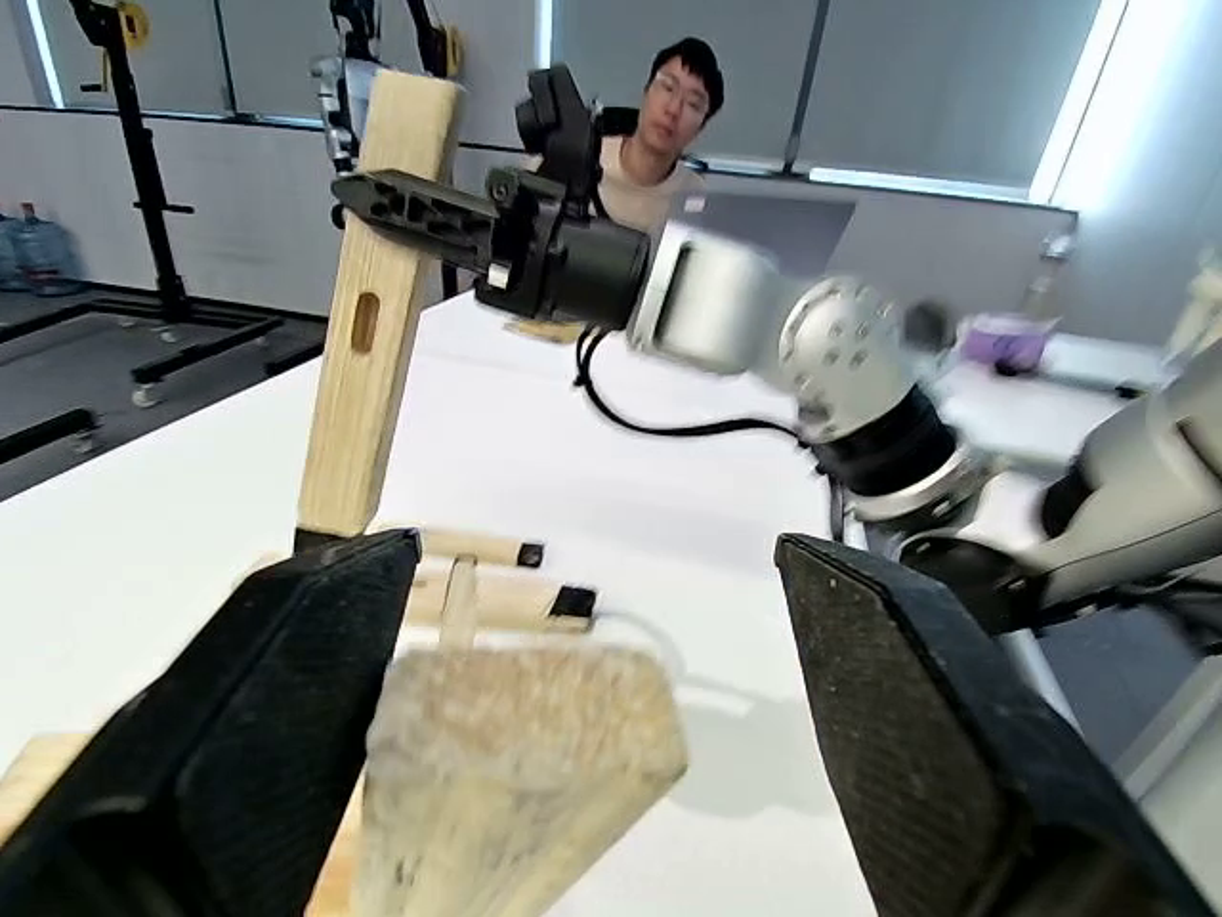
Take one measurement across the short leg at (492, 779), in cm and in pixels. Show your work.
Actual size: about 3.9 cm
Endpoints: (367, 779), (676, 779)
Size in the image = 676 - 367 = 309 px
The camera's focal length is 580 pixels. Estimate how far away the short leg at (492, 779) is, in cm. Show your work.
Distance = focal length * actual size / size in the image = 580 * 3.9 / 309 = 7.3 cm
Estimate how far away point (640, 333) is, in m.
0.258
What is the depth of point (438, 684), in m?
0.079
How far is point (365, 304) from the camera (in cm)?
26.4
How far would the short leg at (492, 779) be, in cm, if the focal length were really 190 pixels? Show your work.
Distance = focal length * actual size / size in the image = 190 * 3.9 / 309 = 2.4 cm
